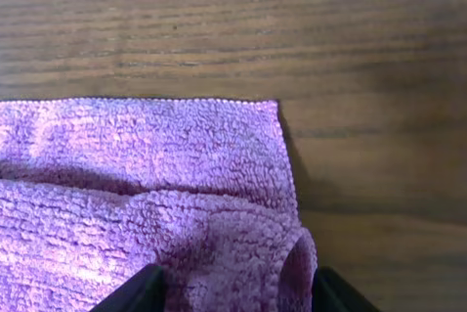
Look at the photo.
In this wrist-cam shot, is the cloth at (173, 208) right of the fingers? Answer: No
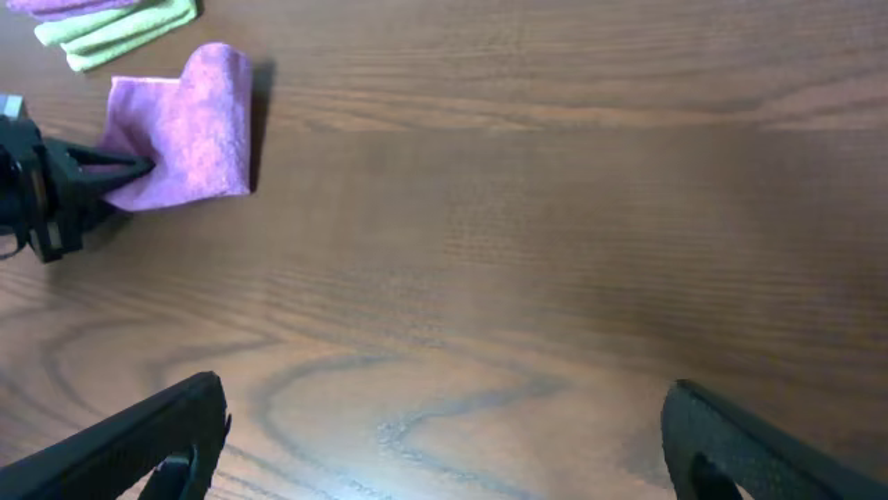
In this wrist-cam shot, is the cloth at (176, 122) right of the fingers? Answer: No
